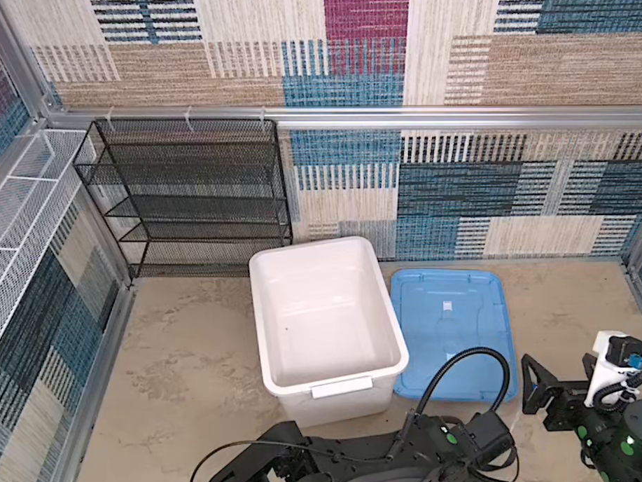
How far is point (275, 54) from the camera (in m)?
0.897
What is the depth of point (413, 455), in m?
0.600
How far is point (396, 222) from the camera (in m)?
1.202
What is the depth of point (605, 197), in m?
1.165
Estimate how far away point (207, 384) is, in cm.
104.0
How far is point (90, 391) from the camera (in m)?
1.073
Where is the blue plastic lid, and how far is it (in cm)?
(435, 315), 113.9 cm
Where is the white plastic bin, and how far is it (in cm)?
(332, 349), 107.0 cm
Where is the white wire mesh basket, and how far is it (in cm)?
(36, 183), 89.7 cm
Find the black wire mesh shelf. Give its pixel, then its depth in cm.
(178, 197), 112.3 cm
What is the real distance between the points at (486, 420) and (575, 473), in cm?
31.3
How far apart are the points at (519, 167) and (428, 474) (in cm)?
74.1
